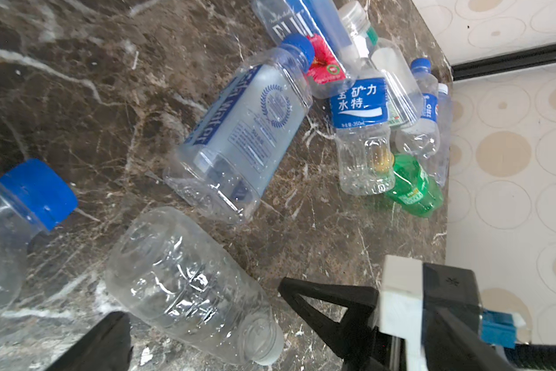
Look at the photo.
Q: Quick one: in the image, is the blue-capped bottle near (x=222, y=168) right of the green bottle near (x=416, y=193) or left of it?
A: left
Q: Is the green bottle near (x=416, y=193) positioned nearer to the camera than the blue-capped bottle near (x=222, y=168), or farther away from it? Answer with closer or farther.
A: farther
